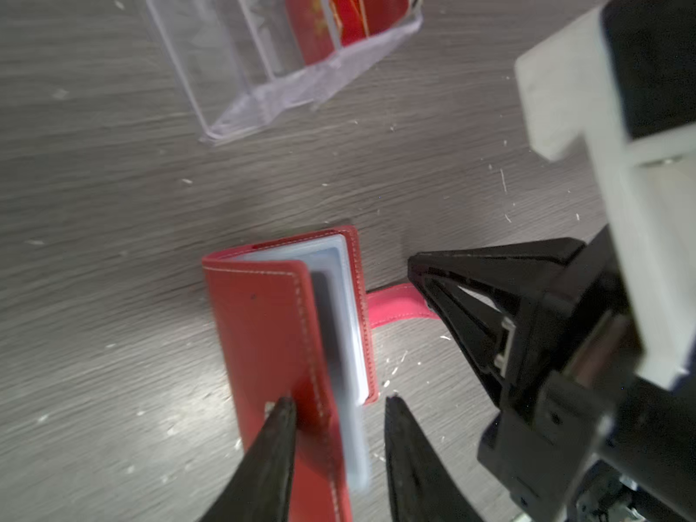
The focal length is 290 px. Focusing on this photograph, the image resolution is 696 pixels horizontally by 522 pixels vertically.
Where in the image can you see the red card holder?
[266,325]

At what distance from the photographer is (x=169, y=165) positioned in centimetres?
12.8

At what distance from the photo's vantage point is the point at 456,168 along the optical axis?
0.20m

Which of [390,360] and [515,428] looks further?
[390,360]

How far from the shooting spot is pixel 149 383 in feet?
0.45

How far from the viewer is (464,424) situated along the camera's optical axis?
0.23 meters

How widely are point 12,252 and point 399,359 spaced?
19.8 cm

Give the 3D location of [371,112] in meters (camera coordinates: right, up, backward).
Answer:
(0.013, 0.081, -0.167)

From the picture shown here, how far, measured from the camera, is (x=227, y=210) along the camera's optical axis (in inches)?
5.55

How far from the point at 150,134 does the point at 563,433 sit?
0.591 ft

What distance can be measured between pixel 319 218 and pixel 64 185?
0.11 m

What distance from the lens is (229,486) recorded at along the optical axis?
62 millimetres

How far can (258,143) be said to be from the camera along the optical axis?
0.470 feet

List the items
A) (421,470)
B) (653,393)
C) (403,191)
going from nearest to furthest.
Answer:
(421,470), (653,393), (403,191)

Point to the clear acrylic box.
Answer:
(253,68)

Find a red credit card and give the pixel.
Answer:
[343,22]

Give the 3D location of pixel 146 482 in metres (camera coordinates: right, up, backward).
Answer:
(-0.098, -0.100, -0.140)

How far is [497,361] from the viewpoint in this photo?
0.13 metres

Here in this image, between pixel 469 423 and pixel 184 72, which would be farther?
pixel 469 423

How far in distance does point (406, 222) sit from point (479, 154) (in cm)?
7.4
